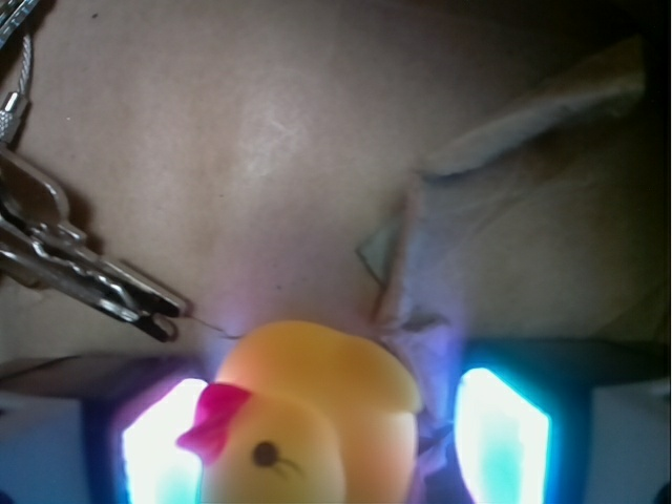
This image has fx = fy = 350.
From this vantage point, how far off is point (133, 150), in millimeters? 59 mm
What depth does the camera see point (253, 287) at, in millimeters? 60 mm
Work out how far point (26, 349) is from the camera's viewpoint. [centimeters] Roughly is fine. 6 cm
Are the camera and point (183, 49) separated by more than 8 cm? No
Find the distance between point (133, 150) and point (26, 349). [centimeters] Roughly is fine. 4 cm
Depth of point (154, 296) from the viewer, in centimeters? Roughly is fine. 6 cm
